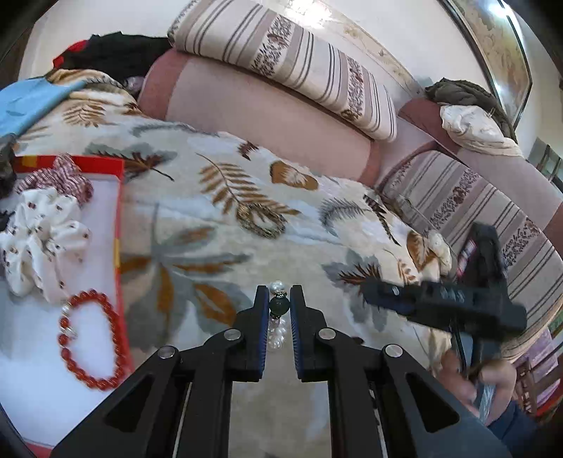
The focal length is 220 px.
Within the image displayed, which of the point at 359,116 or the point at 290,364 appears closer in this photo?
the point at 290,364

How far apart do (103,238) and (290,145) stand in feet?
1.700

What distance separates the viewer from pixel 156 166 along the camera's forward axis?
0.250 m

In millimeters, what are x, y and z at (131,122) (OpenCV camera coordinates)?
(-291, -223, 305)

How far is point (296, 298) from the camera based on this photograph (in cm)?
10.5

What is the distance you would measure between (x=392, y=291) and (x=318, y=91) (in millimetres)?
497

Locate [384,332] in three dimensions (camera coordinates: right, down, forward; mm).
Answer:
(133, 123, 234)

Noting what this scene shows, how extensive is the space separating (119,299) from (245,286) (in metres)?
0.116

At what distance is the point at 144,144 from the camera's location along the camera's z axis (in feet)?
0.894

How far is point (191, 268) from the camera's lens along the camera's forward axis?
0.586 feet

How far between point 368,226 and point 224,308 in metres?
0.377

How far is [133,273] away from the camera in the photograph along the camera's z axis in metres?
0.143

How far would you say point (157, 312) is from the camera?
13.4 cm

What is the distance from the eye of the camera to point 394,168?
27.71 inches

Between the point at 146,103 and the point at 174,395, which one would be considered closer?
the point at 174,395

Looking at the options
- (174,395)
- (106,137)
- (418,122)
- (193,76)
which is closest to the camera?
(174,395)

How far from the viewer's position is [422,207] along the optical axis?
593mm

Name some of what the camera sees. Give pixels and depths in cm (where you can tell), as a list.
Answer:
- white scrunchie [42, 236]
- red bead bracelet [88, 338]
- red-rimmed white tray [102, 235]: 13.9 cm
- pearl bracelet [276, 331]
- blue cloth [28, 102]
- checked scrunchie [67, 178]
